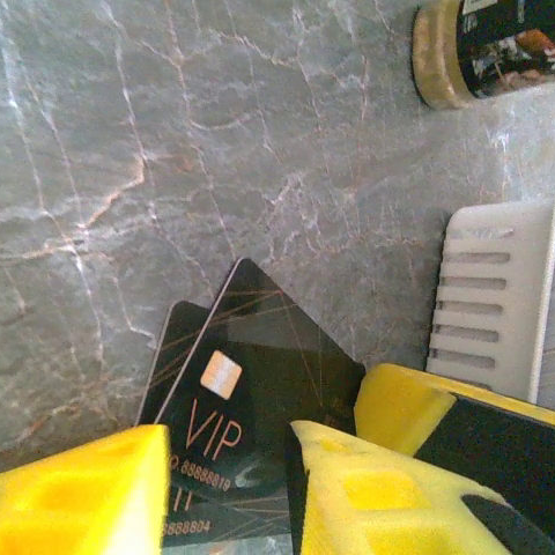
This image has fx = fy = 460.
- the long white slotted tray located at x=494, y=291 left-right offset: Right: 9.7 centimetres.
